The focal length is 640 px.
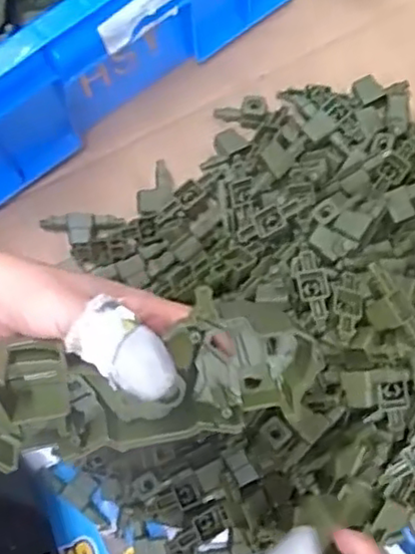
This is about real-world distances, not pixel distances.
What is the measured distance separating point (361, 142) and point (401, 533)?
1.018 feet

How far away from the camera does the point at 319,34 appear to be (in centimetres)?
59.6

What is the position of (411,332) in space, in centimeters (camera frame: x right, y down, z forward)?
(13.8, 3.8, 43.1)

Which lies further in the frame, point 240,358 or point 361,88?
point 361,88

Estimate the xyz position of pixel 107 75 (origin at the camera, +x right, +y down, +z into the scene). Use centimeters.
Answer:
(-8.0, -16.2, 53.4)

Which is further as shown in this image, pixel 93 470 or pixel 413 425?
pixel 93 470

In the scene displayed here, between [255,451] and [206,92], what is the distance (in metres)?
0.32

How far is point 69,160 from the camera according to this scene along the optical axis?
56.7cm

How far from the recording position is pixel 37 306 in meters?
0.30

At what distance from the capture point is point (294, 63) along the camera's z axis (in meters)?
0.60

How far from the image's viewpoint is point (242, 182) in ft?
1.77

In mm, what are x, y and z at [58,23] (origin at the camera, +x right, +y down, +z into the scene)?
(-97, -164, 432)

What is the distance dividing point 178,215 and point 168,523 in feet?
0.79

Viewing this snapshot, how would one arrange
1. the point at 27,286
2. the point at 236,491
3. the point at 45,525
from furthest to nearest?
the point at 236,491, the point at 45,525, the point at 27,286

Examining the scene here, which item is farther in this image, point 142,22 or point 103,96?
point 103,96

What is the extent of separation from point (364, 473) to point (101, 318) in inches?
10.13

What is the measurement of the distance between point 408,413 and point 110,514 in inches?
9.34

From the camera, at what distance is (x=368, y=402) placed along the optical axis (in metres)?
0.43

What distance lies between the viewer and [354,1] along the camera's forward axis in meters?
0.60

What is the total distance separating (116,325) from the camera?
286 millimetres

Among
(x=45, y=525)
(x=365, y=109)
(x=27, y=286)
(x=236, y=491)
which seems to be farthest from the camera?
(x=365, y=109)

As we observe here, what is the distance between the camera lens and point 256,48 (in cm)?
59.5

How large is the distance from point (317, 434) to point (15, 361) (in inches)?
8.25
